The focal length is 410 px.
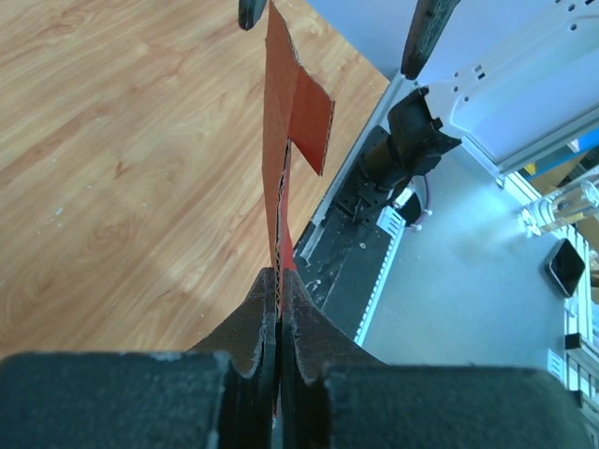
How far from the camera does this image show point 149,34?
19.78 inches

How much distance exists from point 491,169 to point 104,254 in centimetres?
74.3

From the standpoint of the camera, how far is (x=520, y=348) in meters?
0.644

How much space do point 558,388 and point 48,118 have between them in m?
0.464

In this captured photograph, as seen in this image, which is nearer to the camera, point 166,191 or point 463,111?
point 166,191

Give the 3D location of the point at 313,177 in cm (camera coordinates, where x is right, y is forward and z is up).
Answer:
(1.7, 55.5, 6.4)

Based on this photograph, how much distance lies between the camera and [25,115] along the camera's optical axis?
0.379 metres

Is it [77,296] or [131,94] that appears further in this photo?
[131,94]

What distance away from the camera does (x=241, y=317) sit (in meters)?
0.095

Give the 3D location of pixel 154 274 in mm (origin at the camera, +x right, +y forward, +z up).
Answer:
(-141, 386, -49)

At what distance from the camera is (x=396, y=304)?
0.539m

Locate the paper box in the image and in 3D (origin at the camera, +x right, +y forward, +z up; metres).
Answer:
[294, 112], at (-0.002, 0.109, 0.030)

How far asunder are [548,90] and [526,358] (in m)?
0.456

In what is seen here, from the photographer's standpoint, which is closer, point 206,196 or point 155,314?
point 155,314

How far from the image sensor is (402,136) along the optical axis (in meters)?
0.516

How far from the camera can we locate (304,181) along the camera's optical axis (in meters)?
0.543

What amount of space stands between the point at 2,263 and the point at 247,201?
0.823 feet

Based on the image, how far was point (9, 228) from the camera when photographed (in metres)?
0.334
